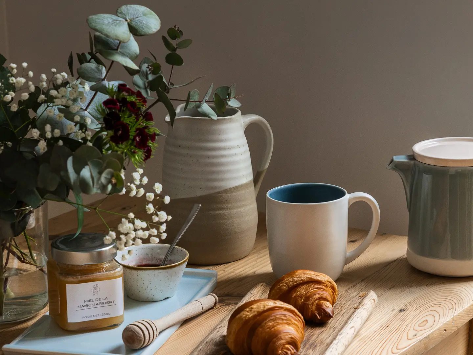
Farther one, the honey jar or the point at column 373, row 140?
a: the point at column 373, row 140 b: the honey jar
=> a: the point at column 373, row 140
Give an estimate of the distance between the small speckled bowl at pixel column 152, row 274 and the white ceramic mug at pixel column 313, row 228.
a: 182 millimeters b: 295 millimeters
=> a: 182 millimeters
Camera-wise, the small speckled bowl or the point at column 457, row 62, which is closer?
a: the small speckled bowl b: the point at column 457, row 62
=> a: the small speckled bowl
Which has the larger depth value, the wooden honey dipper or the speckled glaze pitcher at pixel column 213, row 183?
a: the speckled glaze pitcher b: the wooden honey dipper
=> a: the speckled glaze pitcher
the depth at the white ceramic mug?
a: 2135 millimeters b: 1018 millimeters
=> b: 1018 millimeters
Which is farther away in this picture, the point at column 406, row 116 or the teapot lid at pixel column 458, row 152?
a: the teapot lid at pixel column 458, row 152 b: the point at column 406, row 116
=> b: the point at column 406, row 116
